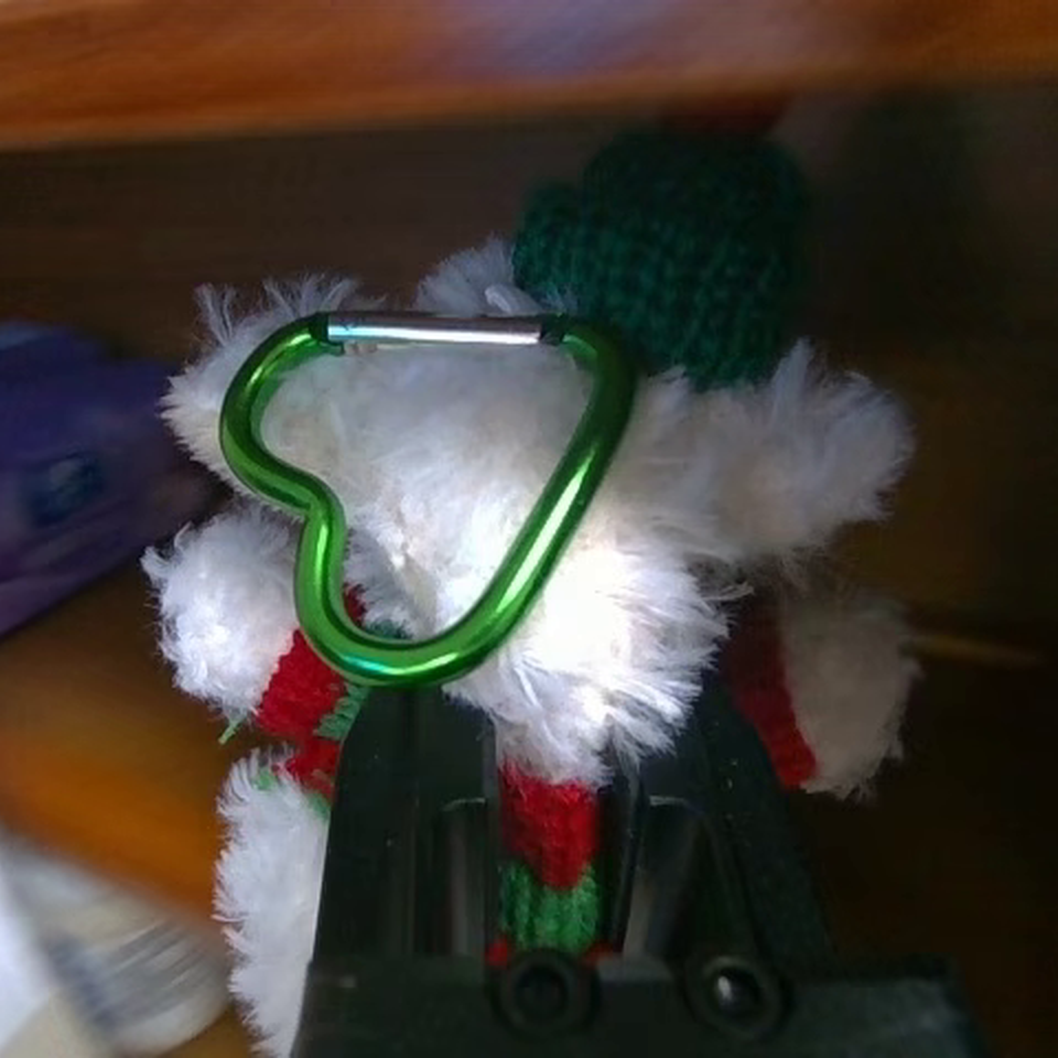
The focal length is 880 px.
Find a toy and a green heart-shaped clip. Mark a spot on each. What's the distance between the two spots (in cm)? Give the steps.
Toy: pixel (752, 452), depth ~ 8.1 cm
Green heart-shaped clip: pixel (362, 655), depth ~ 7.9 cm
Difference in the image plane ~ 4.0 cm
Depth difference = 8.1 - 7.9 = 0.2 cm
Total distance = sqrt(difference in the image plane**2 + depth difference**2) = sqrt(4.0**2 + 0.2**2) = 4.0 cm
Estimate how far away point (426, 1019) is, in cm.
5.9
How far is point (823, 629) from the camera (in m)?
0.095
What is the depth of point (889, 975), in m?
0.061
